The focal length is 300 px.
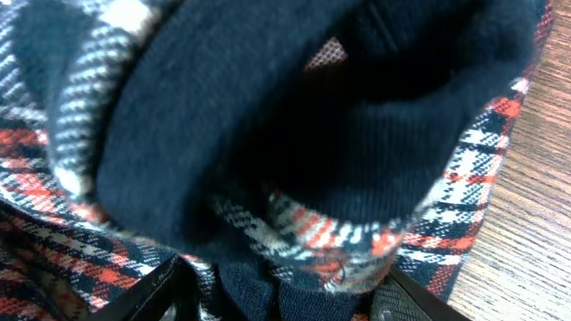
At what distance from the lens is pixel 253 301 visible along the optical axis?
0.262 ft

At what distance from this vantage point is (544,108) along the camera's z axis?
100mm

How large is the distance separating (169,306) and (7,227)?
92 millimetres

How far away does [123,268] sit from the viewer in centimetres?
11.3

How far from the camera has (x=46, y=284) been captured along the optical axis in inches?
4.58

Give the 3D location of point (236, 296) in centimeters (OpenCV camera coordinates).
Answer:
(-1.3, 3.7, 8.0)

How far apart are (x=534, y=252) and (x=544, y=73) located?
0.061 meters

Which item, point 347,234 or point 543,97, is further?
point 543,97

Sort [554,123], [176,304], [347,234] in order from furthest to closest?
1. [554,123]
2. [176,304]
3. [347,234]

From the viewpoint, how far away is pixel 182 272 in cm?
8.1

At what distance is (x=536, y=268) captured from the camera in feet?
0.331

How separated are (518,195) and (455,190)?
0.108ft

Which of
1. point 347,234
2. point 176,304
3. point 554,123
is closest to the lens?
point 347,234

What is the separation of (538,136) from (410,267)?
6.3cm

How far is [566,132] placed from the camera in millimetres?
99

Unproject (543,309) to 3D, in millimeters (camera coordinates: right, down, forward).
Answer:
(87, 50, 101)

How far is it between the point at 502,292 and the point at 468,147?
57mm

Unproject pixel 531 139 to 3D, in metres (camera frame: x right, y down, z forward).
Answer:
(0.084, -0.007, 0.101)

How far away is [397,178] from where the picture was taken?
59 mm

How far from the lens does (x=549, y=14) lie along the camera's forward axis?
9.4 centimetres

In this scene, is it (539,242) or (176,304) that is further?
(539,242)

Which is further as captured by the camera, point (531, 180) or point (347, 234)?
point (531, 180)
